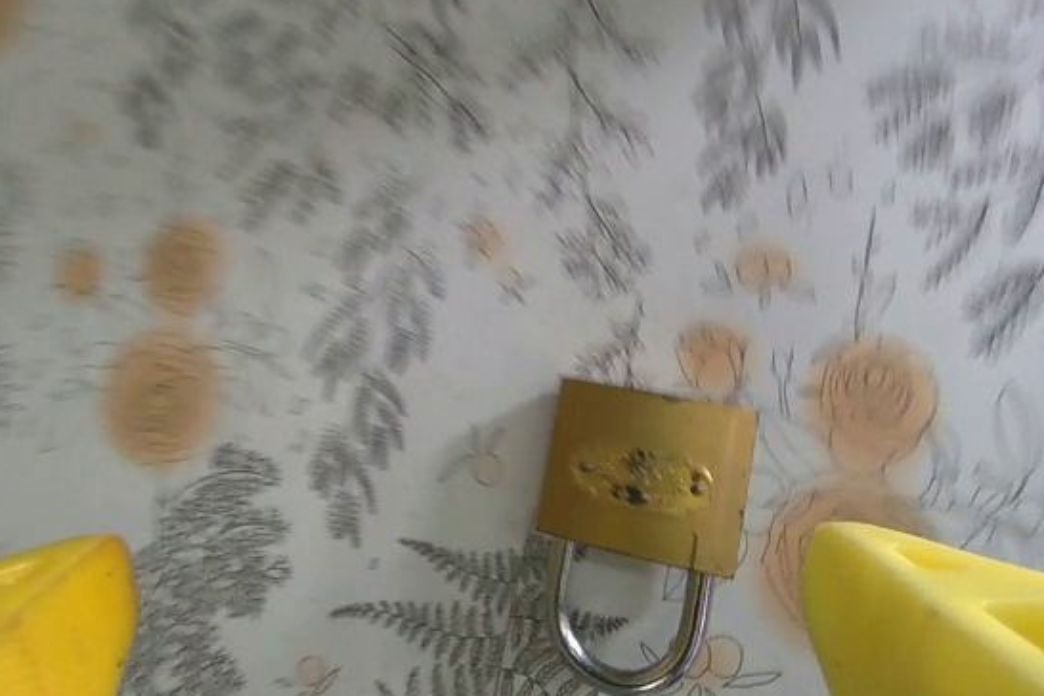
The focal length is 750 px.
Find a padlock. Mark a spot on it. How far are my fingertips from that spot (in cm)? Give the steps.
Where the fingertips would meet: pixel (468, 568), depth ≈ 9.4 cm
Padlock: pixel (645, 484), depth ≈ 17.4 cm
Ahead = object depth - fingertip depth = 17.4 - 9.4 = 8.0 cm
Right of the fingertips ≈ 4.3 cm
Down from the fingertips ≈ 1.0 cm
Distance = sqrt(ahead^2 + right^2 + down^2) = sqrt(8.0^2 + 4.3^2 + 1.0^2) = 9.1 cm
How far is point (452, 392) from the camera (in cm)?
20.7
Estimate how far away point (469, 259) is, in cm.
21.4
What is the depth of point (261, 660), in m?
0.206
